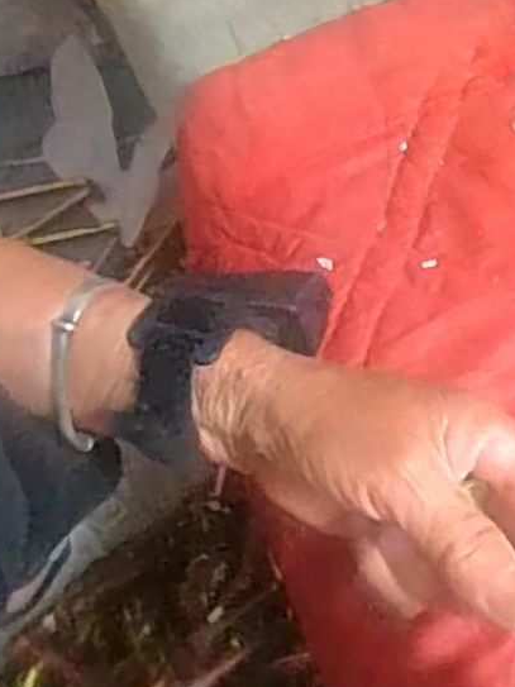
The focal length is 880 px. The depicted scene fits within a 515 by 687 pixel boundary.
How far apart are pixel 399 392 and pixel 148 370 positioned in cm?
9.2

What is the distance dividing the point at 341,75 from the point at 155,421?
0.194m

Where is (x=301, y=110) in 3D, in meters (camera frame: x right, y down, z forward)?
(0.021, -0.112, 0.412)

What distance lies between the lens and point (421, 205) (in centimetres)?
38.9

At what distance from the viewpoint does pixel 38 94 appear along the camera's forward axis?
944 mm

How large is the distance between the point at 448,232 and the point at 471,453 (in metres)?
0.128

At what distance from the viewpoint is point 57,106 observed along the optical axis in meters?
0.934

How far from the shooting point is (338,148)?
1.328 ft

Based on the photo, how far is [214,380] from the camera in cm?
31.4

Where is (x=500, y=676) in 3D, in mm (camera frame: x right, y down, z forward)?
(87, 117, 322)

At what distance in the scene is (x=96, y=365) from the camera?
330 millimetres

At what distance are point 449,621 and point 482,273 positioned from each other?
0.139m

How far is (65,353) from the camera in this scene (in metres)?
0.332

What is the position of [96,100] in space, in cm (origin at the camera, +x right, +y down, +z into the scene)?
(-16.6, -25.5, 91.5)

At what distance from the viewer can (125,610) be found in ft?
1.920

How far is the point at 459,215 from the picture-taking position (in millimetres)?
382

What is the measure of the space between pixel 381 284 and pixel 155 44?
7.37 inches
